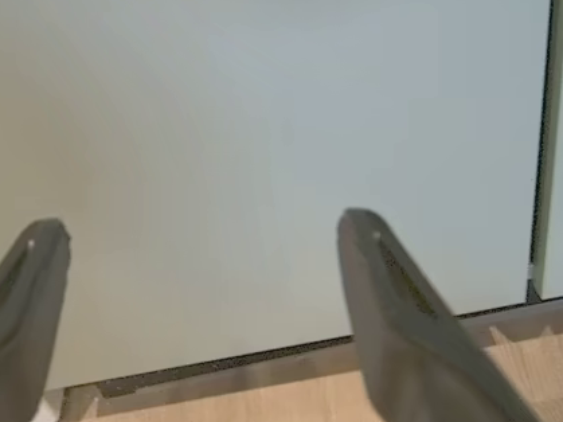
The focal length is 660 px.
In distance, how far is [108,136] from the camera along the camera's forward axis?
39.9 cm

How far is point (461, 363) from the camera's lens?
83 mm

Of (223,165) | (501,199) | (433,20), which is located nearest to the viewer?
(433,20)

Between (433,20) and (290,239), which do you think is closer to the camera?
(433,20)

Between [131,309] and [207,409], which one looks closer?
[131,309]

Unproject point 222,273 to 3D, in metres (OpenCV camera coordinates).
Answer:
(-0.046, 0.047, 0.497)

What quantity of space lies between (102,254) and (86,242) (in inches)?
0.63

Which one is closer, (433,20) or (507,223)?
(433,20)

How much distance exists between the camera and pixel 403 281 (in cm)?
9.5

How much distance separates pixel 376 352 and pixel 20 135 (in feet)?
1.147

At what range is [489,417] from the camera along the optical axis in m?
0.078

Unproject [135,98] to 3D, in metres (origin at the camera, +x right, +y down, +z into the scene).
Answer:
(-0.088, -0.067, 0.383)

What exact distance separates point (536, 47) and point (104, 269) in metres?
0.324

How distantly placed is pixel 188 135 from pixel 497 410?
13.58 inches

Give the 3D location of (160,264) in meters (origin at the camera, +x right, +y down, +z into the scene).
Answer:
(-0.090, 0.040, 0.483)

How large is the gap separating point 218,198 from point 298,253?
0.272ft

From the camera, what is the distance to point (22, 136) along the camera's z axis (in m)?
0.390

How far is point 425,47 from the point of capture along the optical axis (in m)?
0.388

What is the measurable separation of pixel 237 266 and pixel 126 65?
0.616 ft

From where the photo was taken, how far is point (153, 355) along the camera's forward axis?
0.555 m

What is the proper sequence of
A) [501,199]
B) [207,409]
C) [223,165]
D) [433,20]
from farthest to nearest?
[207,409] → [501,199] → [223,165] → [433,20]

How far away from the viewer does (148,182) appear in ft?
1.402

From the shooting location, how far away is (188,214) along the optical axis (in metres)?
0.452
